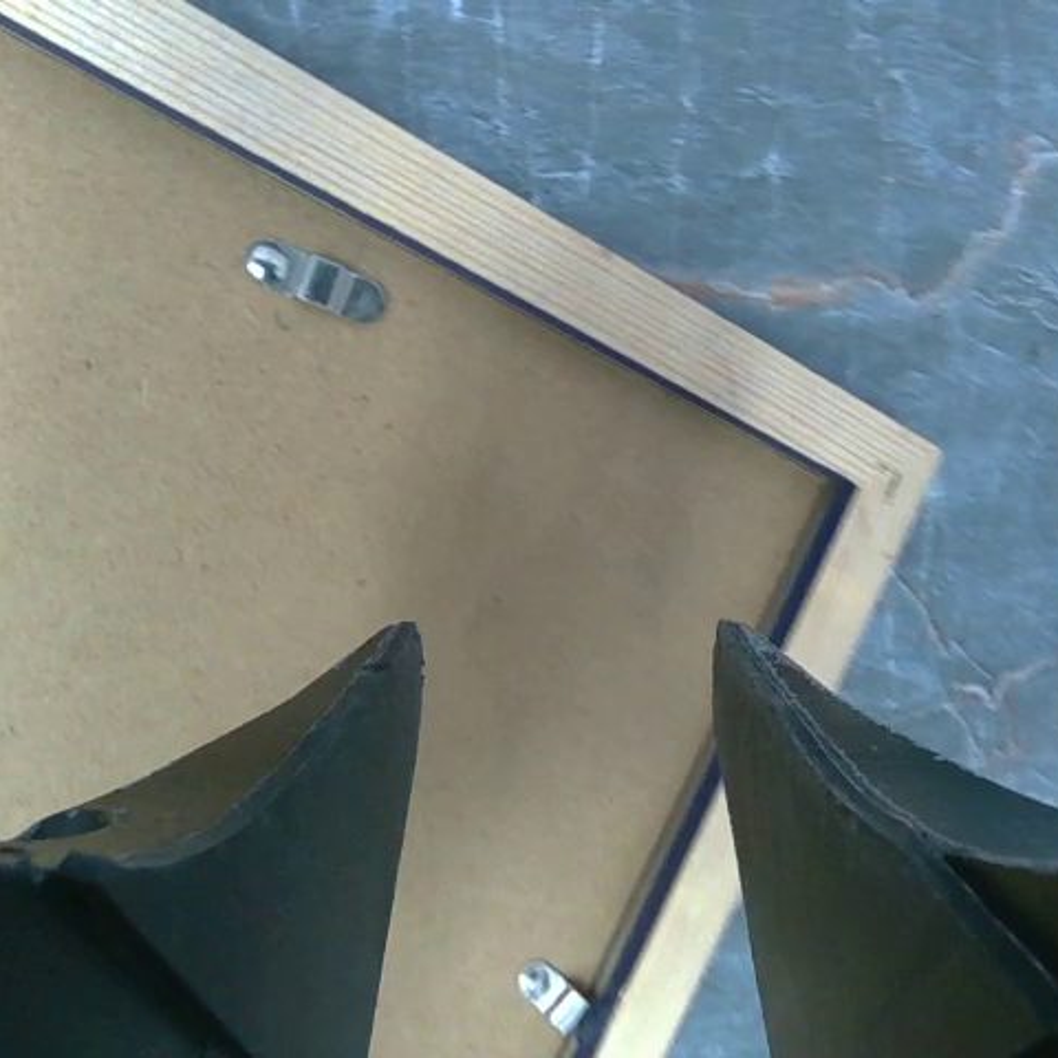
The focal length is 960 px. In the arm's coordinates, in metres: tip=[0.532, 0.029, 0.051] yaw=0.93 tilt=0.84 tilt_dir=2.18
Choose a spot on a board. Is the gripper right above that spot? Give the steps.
Board: at (54, 483)
Spot straight below the gripper: (508, 606)
Error right in the image ≈ -0.076 m
Error up in the image ≈ 0.025 m
Image right, in the arm's axes = (cos(yaw), sin(yaw)) = (cos(0.93), sin(0.93)) = (0.598, 0.802)
Image up, in the arm's axes = (-sin(yaw), cos(yaw)) = (-0.802, 0.598)
Move = error right · image right + error up · image up = -0.076 · (0.598, 0.802) + 0.025 · (-0.802, 0.598) = (-0.065, -0.046) m
New position = tip + move = (0.532, 0.029) + (-0.065, -0.046) = (0.467, -0.017) m
Length of the move = √((-0.065)² + (-0.046)²) = 0.080 m
Lined up (within 0.02 m)? 0.080 ≥ 0.02, so no
